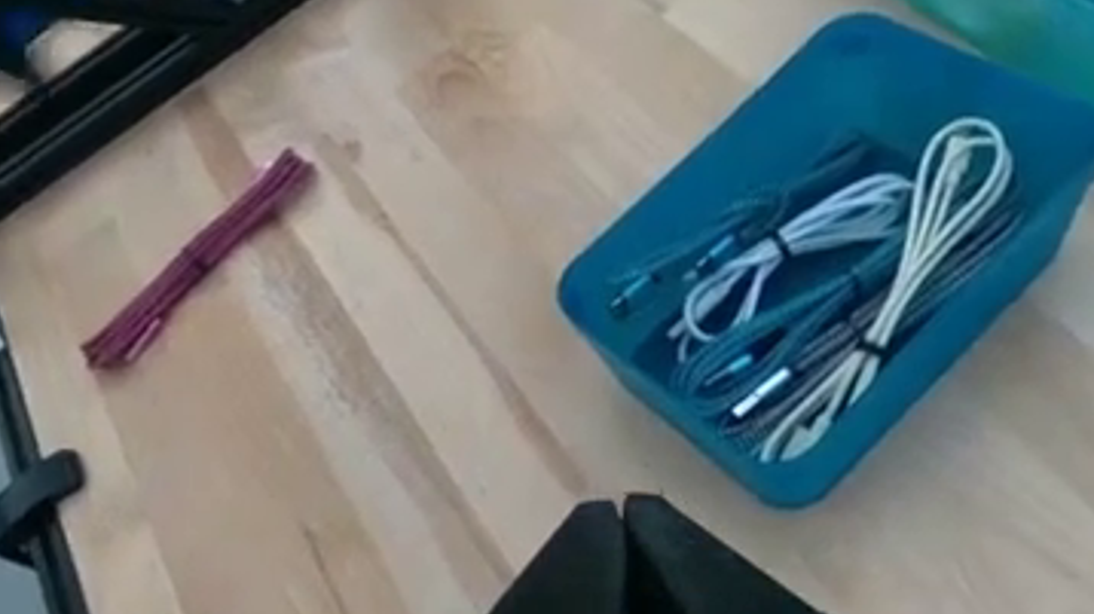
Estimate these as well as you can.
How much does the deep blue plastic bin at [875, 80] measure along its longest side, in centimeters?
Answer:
Approximately 19 centimeters
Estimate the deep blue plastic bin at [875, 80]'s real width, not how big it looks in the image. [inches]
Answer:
Approximately 5 inches
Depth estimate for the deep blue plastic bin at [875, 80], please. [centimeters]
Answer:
Approximately 44 centimeters
